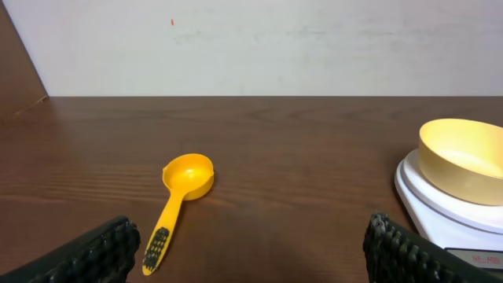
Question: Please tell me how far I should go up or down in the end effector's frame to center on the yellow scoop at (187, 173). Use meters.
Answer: 0.119 meters down

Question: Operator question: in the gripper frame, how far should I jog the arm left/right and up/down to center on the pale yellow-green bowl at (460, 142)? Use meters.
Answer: 0.261 meters right, then 0.069 meters down

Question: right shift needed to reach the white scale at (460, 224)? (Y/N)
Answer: Y

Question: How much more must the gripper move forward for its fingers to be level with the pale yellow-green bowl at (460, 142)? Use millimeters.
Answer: 215 millimeters

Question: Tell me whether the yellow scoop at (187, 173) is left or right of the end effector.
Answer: Left

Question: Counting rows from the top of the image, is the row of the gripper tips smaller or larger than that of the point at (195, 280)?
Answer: Smaller

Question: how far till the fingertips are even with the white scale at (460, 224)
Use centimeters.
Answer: 12.2 centimeters

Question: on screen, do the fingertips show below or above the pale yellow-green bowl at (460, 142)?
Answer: Below

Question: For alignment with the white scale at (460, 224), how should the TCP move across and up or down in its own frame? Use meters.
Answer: 0.209 meters right, then 0.115 meters down

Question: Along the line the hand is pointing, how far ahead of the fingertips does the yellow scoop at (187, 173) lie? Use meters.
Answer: 0.221 meters

